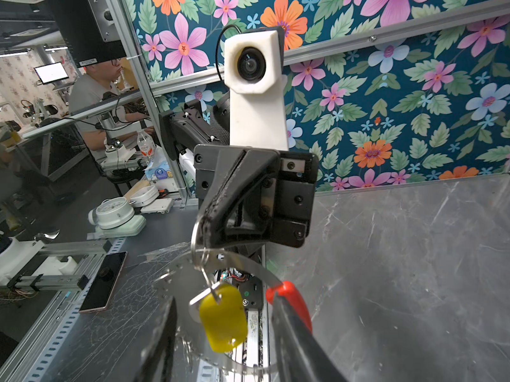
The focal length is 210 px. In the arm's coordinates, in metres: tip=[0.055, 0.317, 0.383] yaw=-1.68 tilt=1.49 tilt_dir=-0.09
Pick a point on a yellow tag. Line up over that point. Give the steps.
Yellow tag: pixel (222, 317)
Spot straight below the gripper: (224, 316)
Offset right in the image ≈ -0.001 m
Offset up in the image ≈ 0.001 m
Image right, in the arm's axes = (cos(yaw), sin(yaw)) = (cos(-1.68), sin(-1.68)) = (-0.109, -0.994)
Image up, in the arm's axes = (-sin(yaw), cos(yaw)) = (0.994, -0.109)
Move = offset right × image right + offset up × image up = -0.001 × (-0.109, -0.994) + 0.001 × (0.994, -0.109) = (0.001, 0.001) m
Target = tip + move = (0.055, 0.317) + (0.001, 0.001) = (0.056, 0.318) m
Length of the move = √(0.001² + 0.001²) = 0.001 m
Lined up before moving (within 0.02 m)? 0.001 < 0.02, so yes
